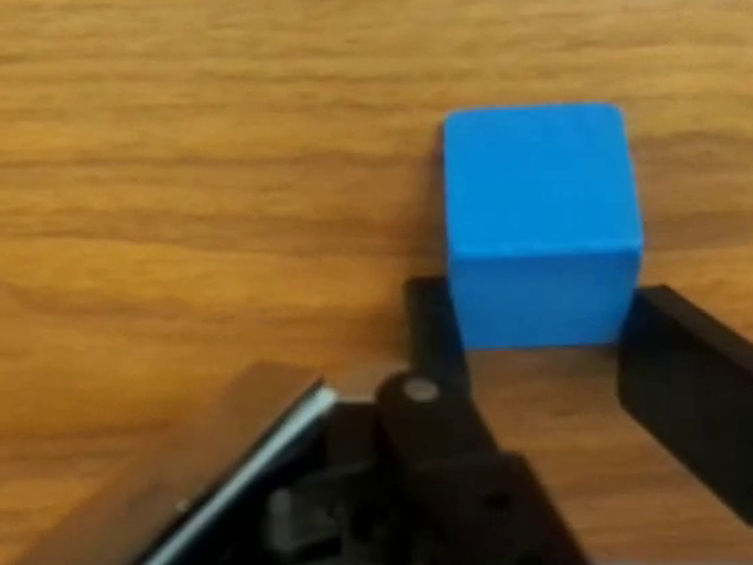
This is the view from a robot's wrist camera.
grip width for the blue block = 3.0 centimetres
